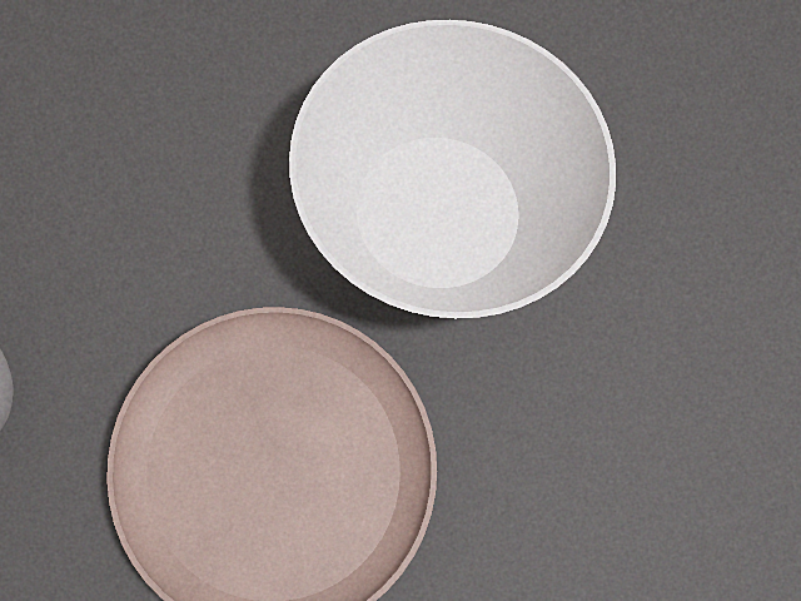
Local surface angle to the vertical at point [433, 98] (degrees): 29
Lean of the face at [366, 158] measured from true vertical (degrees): 31
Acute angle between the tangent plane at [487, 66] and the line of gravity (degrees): 26
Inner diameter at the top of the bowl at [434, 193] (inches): 6.3
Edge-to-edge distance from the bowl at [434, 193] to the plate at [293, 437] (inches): 1.0
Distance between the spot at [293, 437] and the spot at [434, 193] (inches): 6.4
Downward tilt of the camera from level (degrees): 72
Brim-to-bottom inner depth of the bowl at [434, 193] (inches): 2.6
